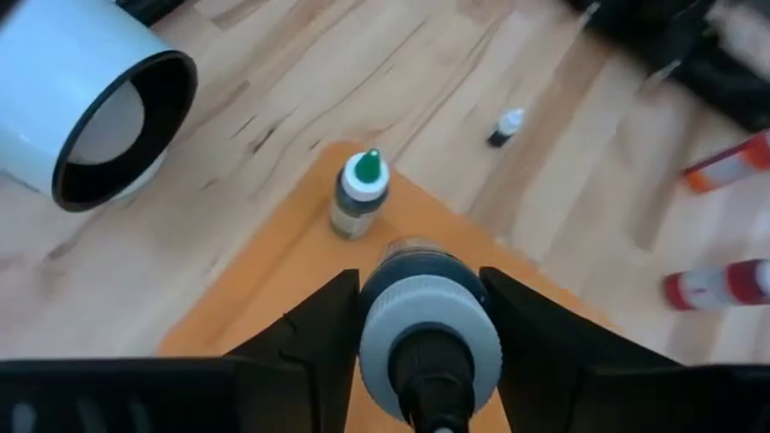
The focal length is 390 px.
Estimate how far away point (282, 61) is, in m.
0.358
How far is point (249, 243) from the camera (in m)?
0.303
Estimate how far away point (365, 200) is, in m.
0.239
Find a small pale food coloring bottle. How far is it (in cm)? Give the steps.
Pixel: (430, 325)
Edges: (360, 339), (499, 339)
Size in pixels = 499 − 360 = 139 px
Physical size ≈ 2.8 cm
Distance = focal length × physical size / size in pixels = 390 × 2.8 / 139 = 7.9 cm
